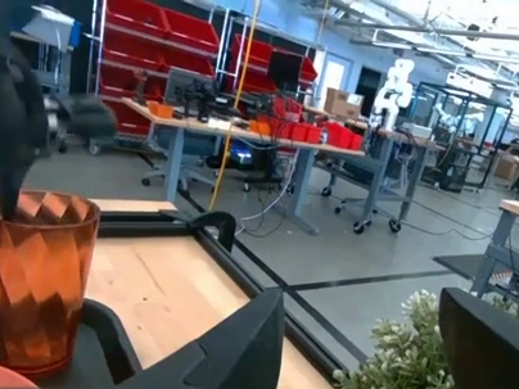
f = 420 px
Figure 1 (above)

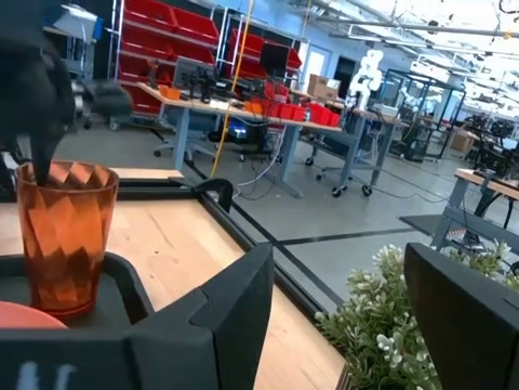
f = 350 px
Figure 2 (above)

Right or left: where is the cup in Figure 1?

Left.

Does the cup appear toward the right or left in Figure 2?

Left.

